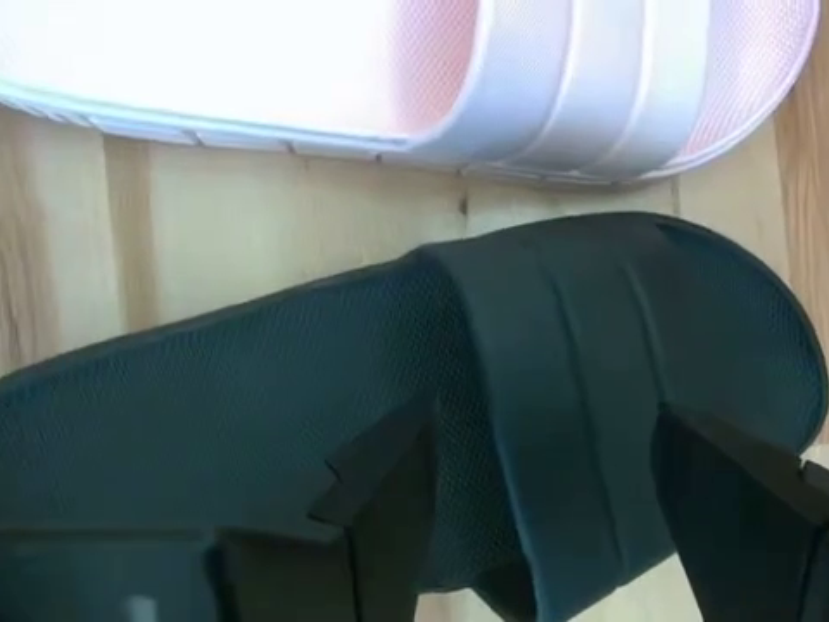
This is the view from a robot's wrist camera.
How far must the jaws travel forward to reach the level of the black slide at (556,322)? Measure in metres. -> 0.026 m from the fingertips.
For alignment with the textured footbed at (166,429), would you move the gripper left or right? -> From what I can see, left.
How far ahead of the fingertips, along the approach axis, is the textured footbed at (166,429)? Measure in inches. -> Roughly 0.8 in ahead of the tips.
